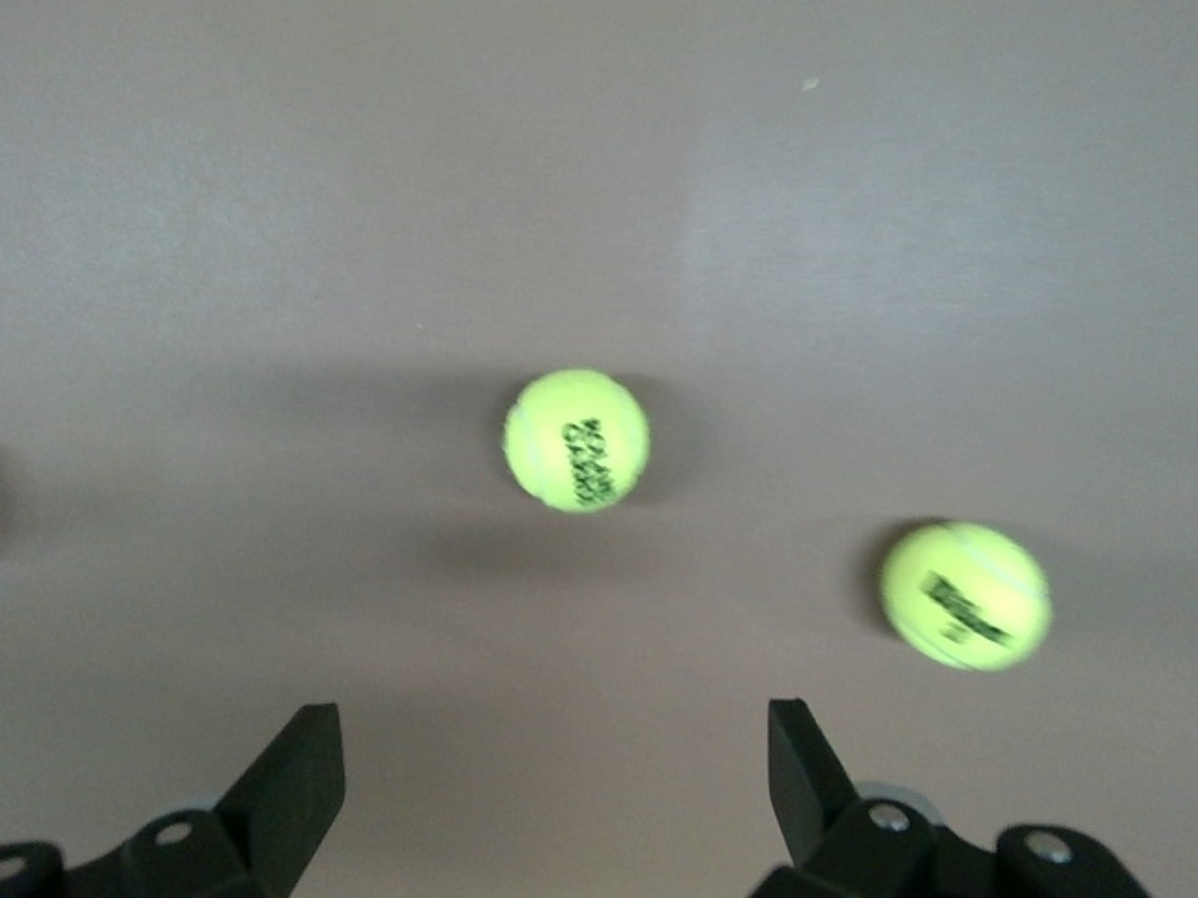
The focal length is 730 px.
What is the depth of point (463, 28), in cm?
34.5
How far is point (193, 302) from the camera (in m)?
0.385
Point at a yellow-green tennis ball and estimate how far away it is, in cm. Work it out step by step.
Pixel: (963, 588)
Edge pixels: (966, 524), (966, 666)
Size in the image = 666 − 524 = 142 px
True size ≈ 6.5 cm
Distance from the camera = focal length × true size / size in the image = 730 × 6.5 / 142 = 33.4 cm
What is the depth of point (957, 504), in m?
0.361
